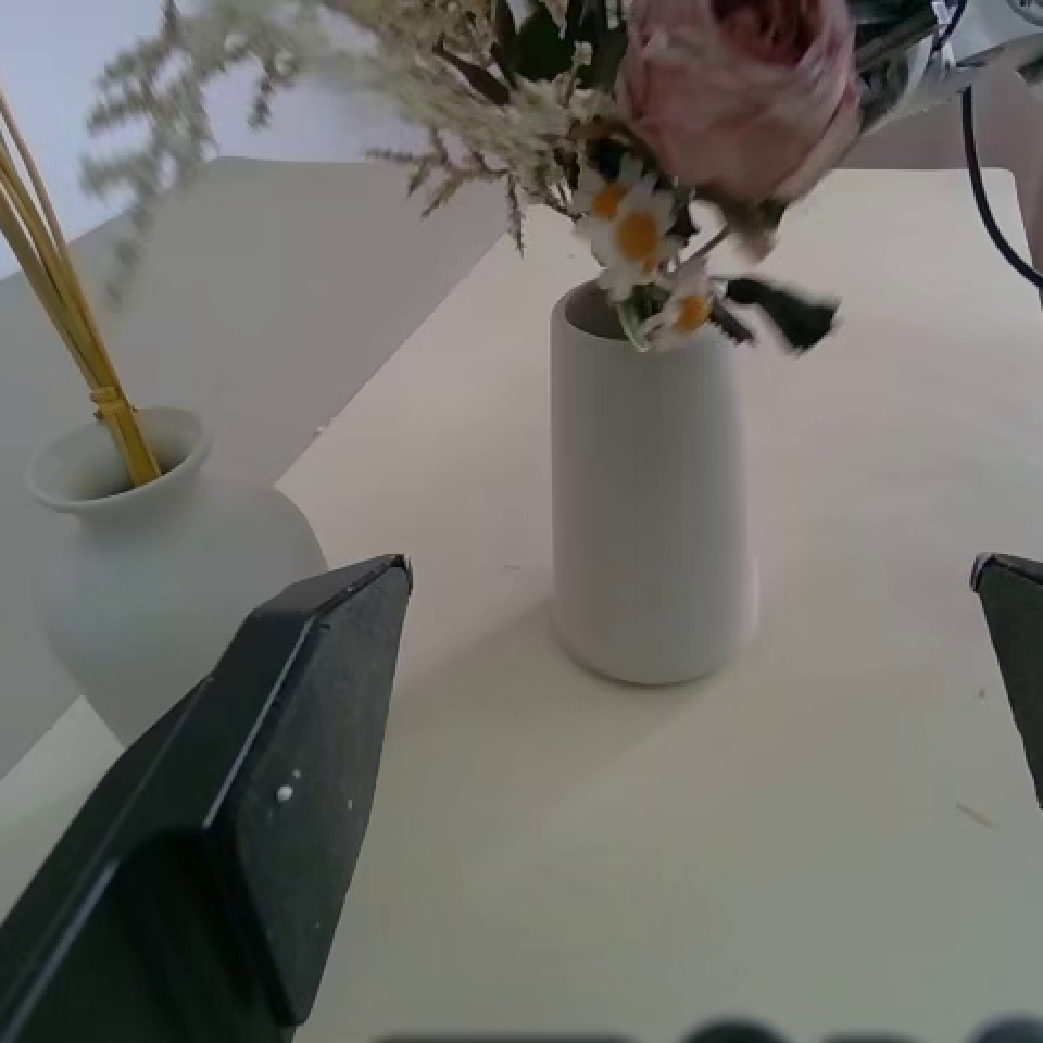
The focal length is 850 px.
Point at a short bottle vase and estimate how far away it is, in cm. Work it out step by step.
Pixel: (153, 574)
Edge pixels: (48, 631), (220, 478)
Span in the image = √((220 − 48)² + (631 − 478)²) = 230 px
Real span ≈ 6.3 cm
Distance = focal length × real span / span in the image = 850 × 6.3 / 230 = 23.3 cm
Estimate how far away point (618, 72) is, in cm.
18.7
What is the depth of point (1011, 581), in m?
0.095
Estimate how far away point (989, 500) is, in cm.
39.3
